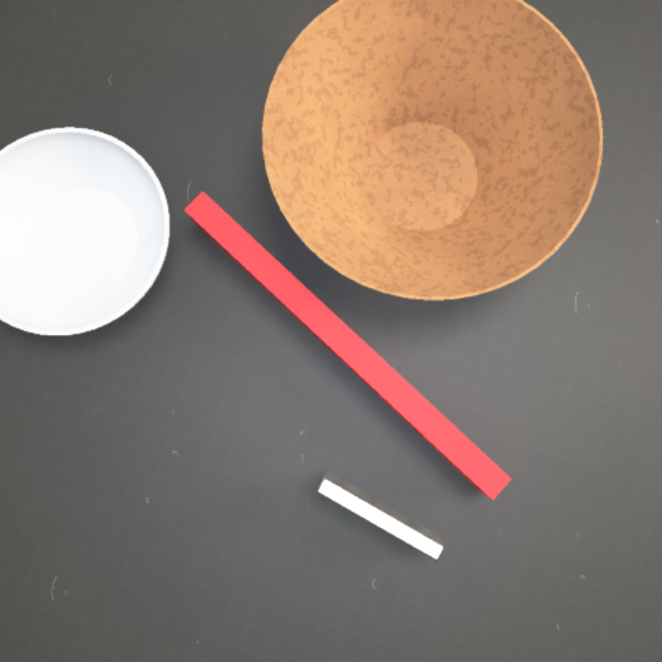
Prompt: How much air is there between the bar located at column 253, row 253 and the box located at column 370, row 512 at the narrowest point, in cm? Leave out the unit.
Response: 2.4

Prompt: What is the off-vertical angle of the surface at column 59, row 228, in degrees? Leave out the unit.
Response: 90

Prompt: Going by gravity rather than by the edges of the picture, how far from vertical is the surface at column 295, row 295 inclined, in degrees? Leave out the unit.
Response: 90

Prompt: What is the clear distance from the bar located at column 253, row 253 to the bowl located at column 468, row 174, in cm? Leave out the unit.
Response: 2.2

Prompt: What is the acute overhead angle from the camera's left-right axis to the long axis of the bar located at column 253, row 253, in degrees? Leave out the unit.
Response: 44

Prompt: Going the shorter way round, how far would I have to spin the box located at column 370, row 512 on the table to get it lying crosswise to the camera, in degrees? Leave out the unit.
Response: 30

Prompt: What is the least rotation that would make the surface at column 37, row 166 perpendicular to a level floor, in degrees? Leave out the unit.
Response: 46

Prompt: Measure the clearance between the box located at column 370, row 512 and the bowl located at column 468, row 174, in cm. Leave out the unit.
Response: 7.2

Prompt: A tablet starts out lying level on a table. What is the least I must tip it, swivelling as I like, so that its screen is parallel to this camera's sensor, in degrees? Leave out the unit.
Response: 8

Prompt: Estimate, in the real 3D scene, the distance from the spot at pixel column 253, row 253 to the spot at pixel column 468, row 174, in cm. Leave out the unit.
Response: 9.6

